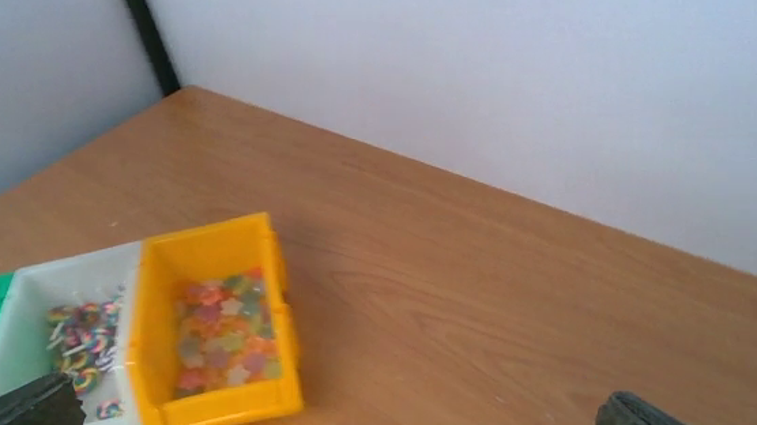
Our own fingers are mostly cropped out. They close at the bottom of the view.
forward distance from the gripper tips along the gripper's pointing direction to the yellow bin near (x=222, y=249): 0.37 m
left/right shift for the yellow bin: left: 0.12 m
